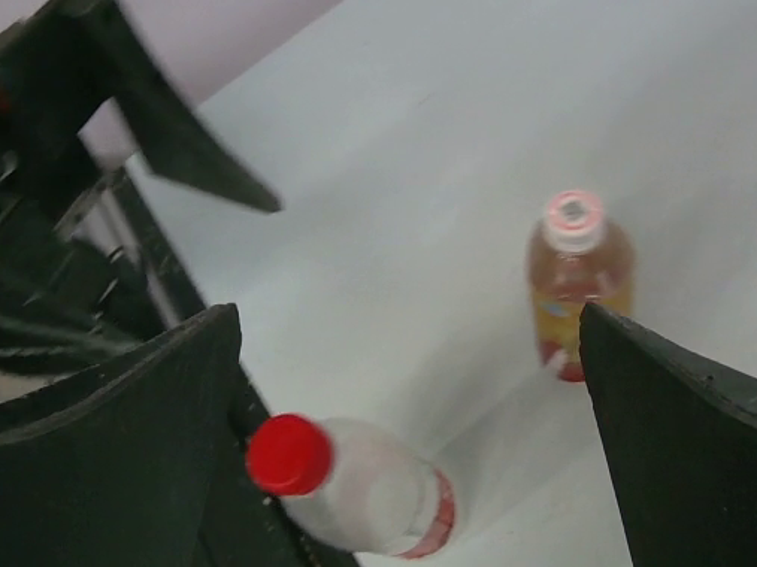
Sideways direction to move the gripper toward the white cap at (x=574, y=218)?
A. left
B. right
B
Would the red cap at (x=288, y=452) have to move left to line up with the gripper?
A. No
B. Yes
A
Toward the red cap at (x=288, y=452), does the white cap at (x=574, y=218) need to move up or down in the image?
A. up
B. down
B
